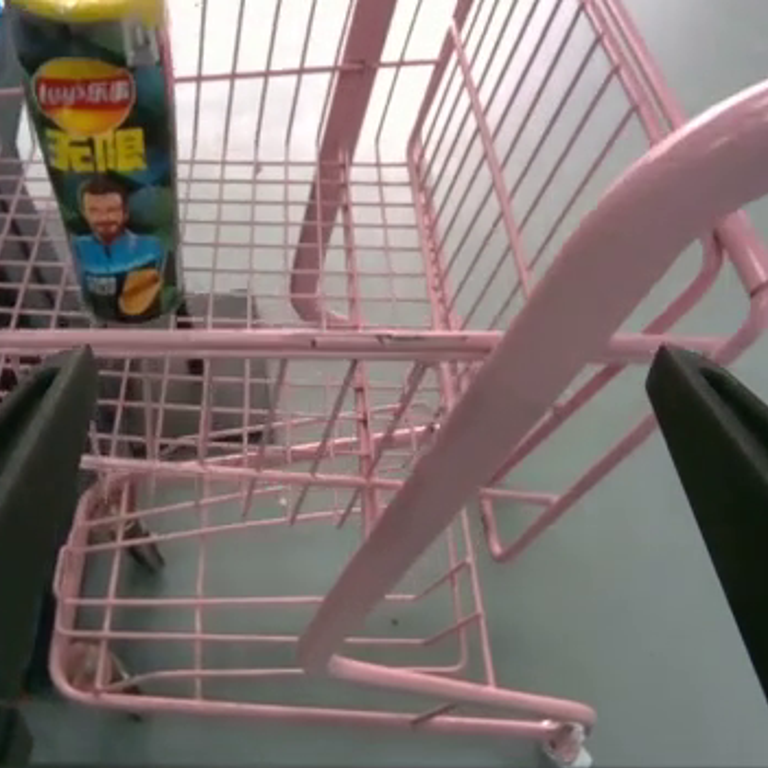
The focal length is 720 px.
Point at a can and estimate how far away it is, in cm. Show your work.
Pixel: (101, 108)
Edges: (47, 165), (173, 151)
Span in pixels = √((173 - 47)² + (165 - 151)²) = 127 px
Real span ≈ 6.0 cm
Distance from the camera = focal length × real span / span in pixels = 720 × 6.0 / 127 = 34.0 cm
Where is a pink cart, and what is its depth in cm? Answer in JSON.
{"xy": [252, 543], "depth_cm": 88.8}
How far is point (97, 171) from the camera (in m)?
0.350
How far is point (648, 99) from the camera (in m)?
0.268
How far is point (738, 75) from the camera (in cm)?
164.0
